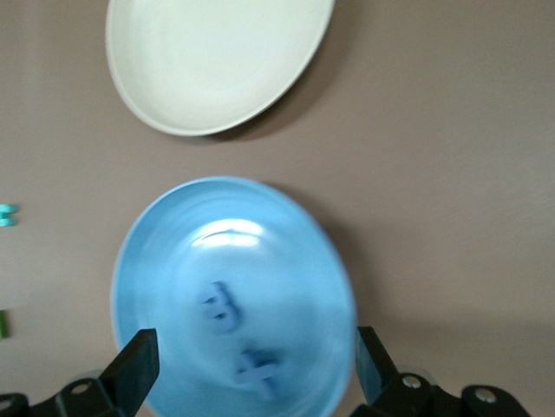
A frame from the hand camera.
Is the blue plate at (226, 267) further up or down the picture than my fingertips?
up

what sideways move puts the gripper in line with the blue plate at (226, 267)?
left by 3.1 centimeters

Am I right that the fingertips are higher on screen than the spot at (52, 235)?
no

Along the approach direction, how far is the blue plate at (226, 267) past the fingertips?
approximately 10.8 centimeters

